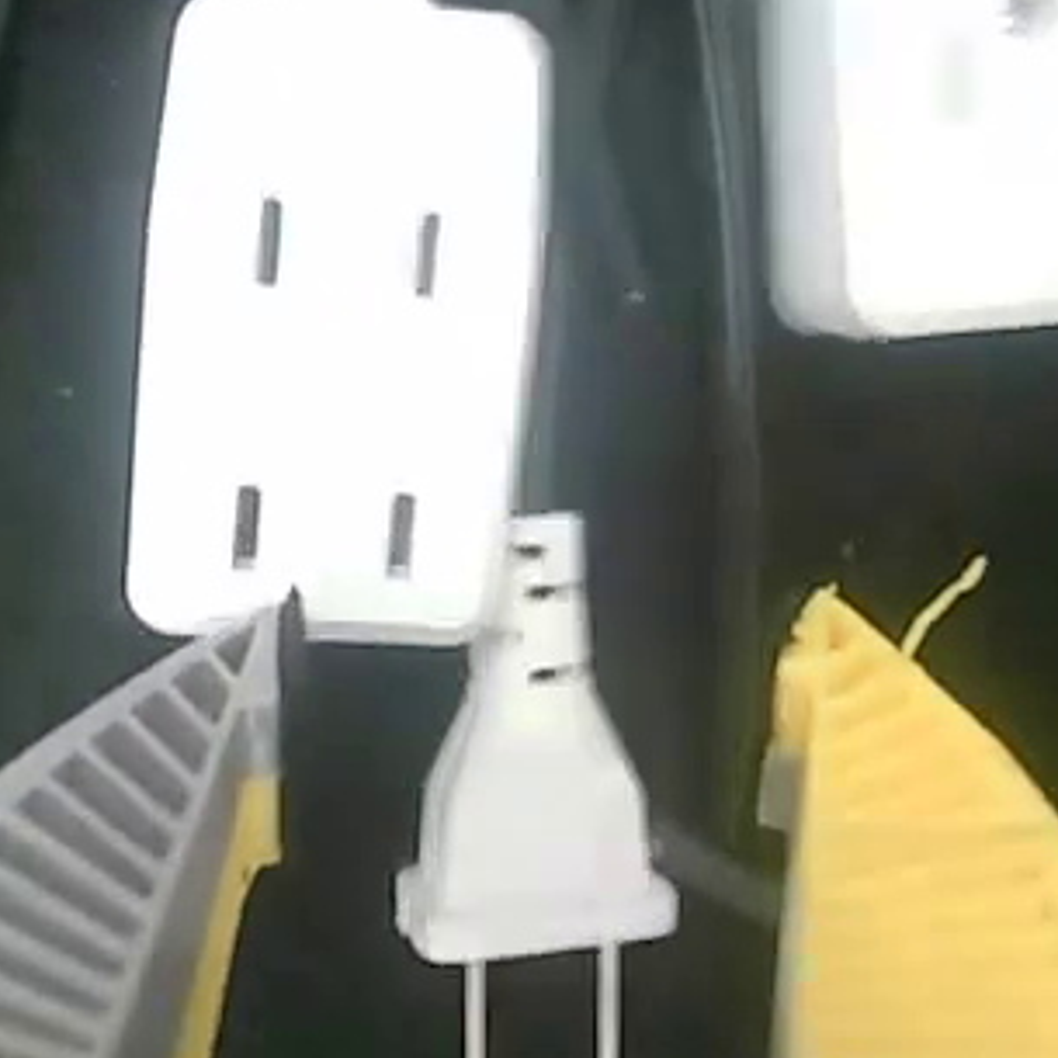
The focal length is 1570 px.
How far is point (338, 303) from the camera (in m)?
0.116
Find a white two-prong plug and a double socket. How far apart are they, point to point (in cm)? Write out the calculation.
White two-prong plug: pixel (532, 806), depth ≈ 13.4 cm
Double socket: pixel (334, 338), depth ≈ 11.6 cm
Difference across the image ≈ 4.2 cm
Depth difference = 13.4 - 11.6 = 1.8 cm
Straight-line distance = √(difference across the image² + depth difference²) = √(4.2² + 1.8²) = 4.6 cm
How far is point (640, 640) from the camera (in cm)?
14.2
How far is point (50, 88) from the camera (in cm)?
12.6
